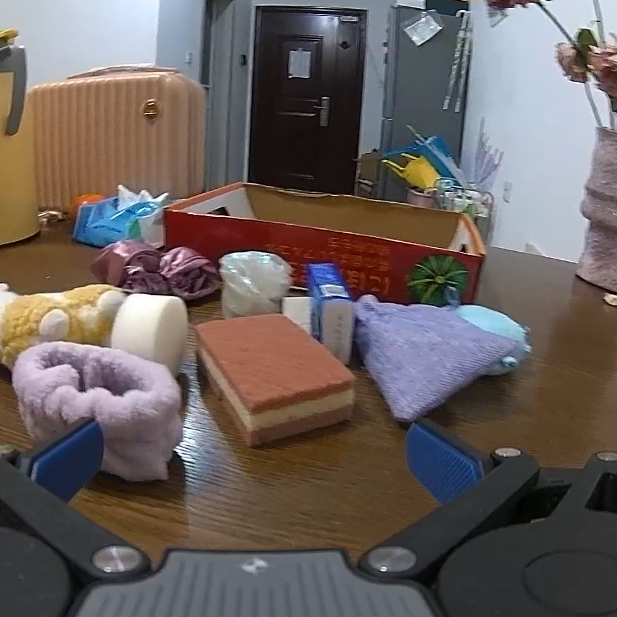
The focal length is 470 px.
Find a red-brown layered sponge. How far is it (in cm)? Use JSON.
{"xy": [273, 375], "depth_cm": 27.0}
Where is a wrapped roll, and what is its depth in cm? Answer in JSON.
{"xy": [253, 284], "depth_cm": 37.8}
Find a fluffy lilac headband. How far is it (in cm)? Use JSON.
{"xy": [99, 400], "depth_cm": 20.5}
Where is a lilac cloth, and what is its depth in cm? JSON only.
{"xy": [424, 359], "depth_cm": 28.9}
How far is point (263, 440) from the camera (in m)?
0.26
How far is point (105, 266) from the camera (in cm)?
38.1
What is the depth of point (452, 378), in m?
0.27
